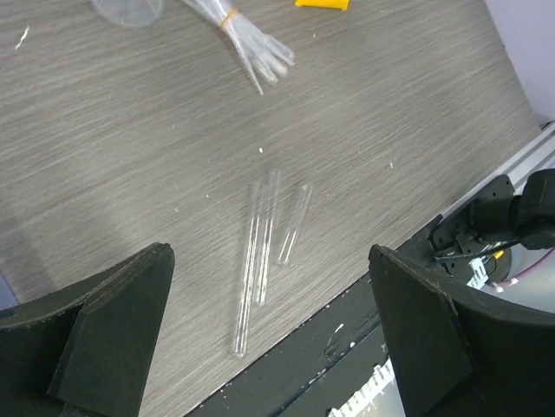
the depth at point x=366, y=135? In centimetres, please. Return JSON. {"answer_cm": 44}
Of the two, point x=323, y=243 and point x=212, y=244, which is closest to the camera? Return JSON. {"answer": "point x=212, y=244"}
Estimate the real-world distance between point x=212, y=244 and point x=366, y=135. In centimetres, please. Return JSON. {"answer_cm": 24}
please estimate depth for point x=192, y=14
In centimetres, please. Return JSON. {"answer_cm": 37}
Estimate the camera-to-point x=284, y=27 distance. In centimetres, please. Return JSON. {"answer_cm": 41}
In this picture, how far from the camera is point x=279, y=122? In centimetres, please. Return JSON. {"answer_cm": 39}
